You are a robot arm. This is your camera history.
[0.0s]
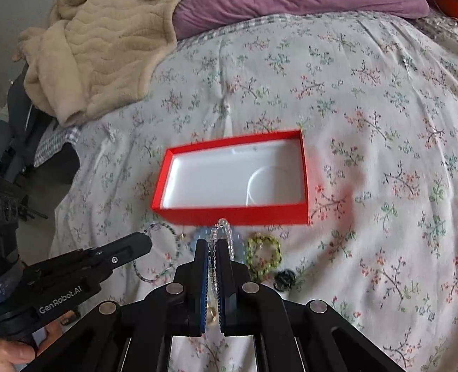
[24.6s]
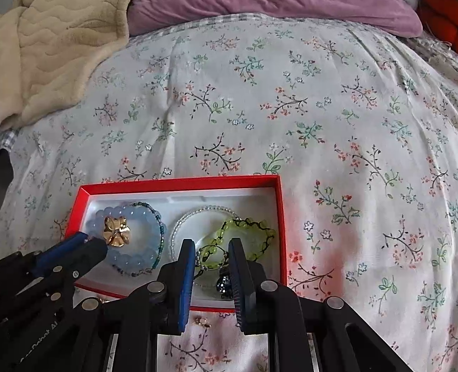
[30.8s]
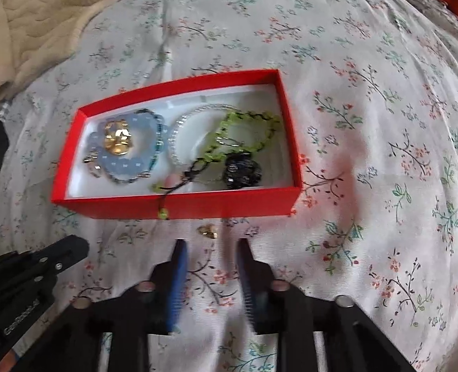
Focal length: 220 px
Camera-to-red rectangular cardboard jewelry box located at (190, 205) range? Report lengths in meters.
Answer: It's 0.130 m away.
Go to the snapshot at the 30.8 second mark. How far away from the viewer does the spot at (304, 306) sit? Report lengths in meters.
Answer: Approximately 0.065 m.
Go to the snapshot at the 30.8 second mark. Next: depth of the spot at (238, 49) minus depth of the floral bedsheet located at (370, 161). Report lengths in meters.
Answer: About 0.063 m further away.
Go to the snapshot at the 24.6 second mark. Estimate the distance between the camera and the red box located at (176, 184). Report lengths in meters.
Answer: About 0.163 m from the camera.
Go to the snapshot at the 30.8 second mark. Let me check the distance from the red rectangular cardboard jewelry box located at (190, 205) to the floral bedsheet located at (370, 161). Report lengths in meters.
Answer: Best guess: 0.148 m.
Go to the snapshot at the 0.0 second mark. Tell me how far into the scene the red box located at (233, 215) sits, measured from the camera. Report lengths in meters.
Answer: It's roughly 0.234 m from the lens.
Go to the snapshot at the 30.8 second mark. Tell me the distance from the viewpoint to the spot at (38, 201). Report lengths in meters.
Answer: About 0.201 m from the camera.
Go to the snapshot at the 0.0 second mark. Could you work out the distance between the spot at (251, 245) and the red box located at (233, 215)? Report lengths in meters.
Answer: Estimated: 0.046 m.
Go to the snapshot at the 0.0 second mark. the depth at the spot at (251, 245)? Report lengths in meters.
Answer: Depth: 0.247 m.
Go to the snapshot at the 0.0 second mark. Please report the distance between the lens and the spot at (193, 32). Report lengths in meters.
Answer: The depth is 0.529 m.
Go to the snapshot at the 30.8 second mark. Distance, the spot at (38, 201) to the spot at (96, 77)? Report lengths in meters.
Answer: Approximately 0.198 m.
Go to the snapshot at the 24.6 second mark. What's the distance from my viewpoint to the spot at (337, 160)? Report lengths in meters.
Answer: It's roughly 0.206 m from the lens.
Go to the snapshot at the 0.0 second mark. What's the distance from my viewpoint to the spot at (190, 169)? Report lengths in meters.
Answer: Its depth is about 0.286 m.
